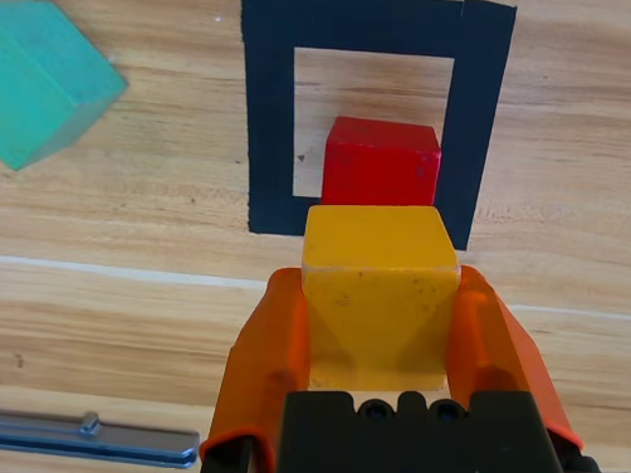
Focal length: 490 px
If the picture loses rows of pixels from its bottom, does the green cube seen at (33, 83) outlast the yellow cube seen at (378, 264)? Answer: yes
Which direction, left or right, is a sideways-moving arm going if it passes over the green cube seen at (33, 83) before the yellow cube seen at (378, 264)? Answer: right
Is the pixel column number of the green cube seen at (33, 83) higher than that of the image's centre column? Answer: no
